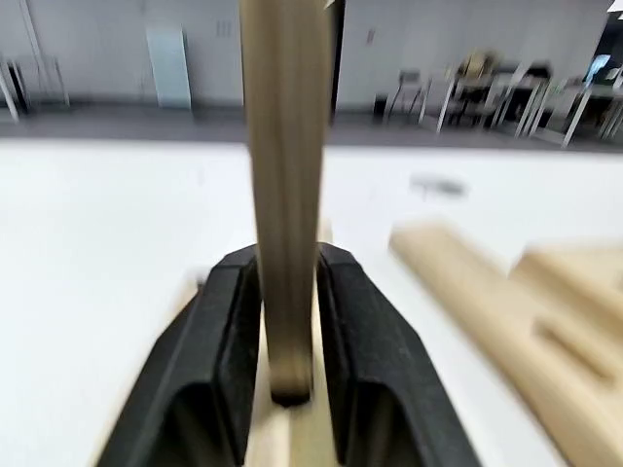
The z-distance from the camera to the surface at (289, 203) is 66 millimeters.
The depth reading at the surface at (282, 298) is 80 millimeters.
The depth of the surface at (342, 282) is 69 millimeters.
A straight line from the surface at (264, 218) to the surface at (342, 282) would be 23 millimeters long.
